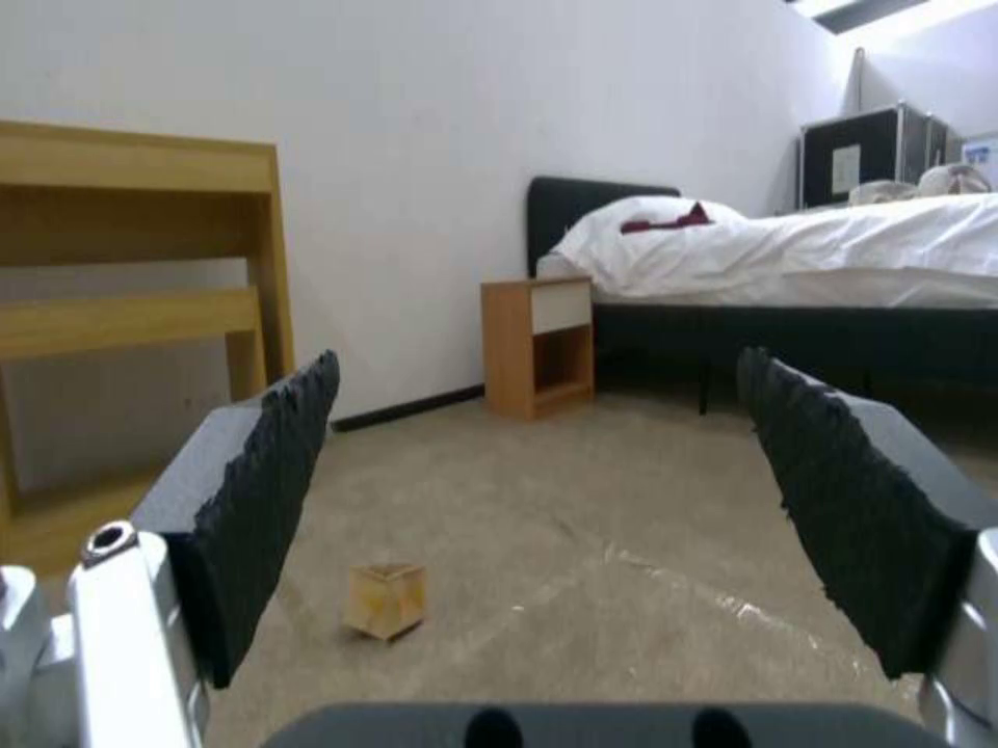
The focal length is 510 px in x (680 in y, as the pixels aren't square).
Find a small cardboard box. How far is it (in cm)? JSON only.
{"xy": [386, 595], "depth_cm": 90.5}
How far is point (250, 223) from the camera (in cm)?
165.9
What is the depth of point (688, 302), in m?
2.03
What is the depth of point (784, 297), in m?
1.75
